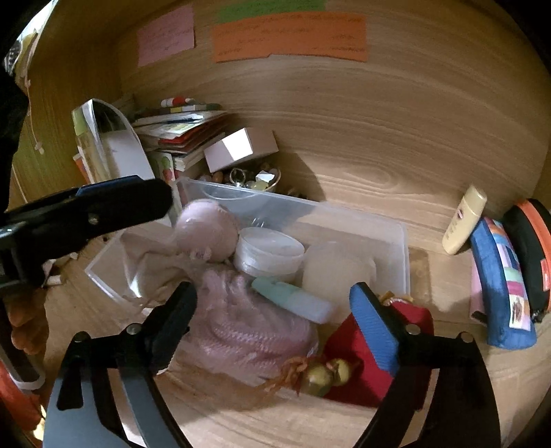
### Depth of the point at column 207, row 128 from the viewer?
24.1 centimetres

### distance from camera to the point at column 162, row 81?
26.8 centimetres

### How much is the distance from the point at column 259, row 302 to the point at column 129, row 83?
47.0 centimetres

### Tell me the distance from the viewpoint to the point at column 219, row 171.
26.2 centimetres

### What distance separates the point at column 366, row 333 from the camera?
8.2 centimetres

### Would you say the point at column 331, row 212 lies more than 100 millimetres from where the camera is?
yes

